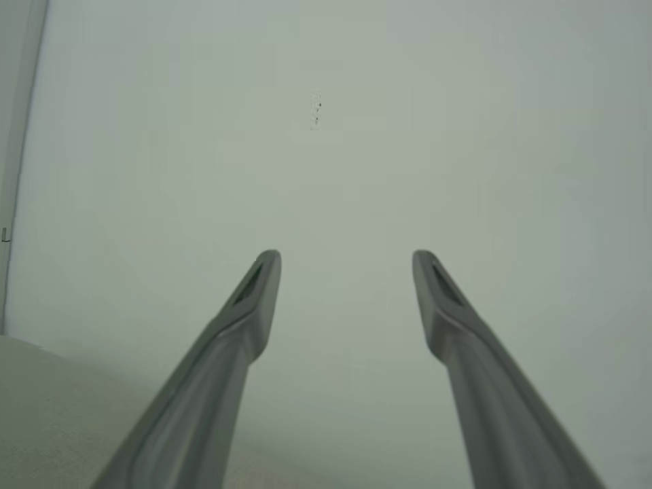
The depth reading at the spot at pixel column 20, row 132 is 0.82m.
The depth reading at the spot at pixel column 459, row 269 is 0.52m.
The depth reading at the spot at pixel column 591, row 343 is 0.46m.
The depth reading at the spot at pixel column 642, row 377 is 0.44m.
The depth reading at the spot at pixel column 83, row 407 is 0.45m.
